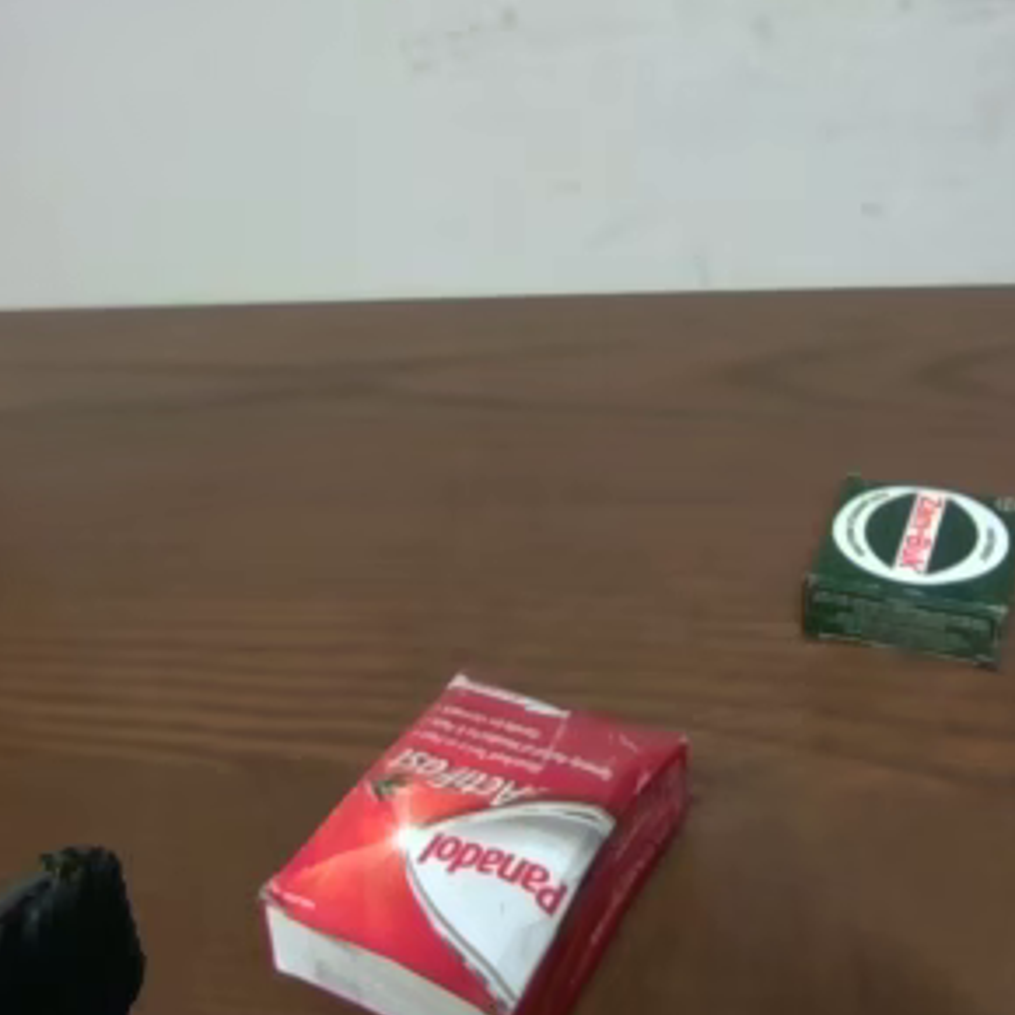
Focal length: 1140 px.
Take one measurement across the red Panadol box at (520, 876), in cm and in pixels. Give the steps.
Physical size ~ 7.2 cm
Endpoints: (361, 784), (615, 931)
Size in the image = sqrt((615 - 361)**2 + (931 - 784)**2) = 293 px
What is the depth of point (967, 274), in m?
0.595
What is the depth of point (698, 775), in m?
0.326
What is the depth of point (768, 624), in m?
0.381
